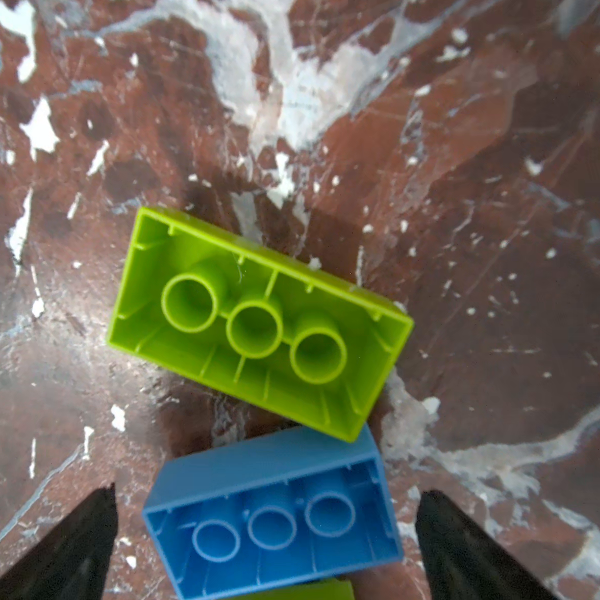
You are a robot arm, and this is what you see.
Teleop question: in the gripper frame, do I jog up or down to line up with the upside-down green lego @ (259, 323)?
Up.

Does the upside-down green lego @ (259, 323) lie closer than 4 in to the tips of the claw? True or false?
True.

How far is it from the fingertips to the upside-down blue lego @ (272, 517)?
Approx. 7 mm.

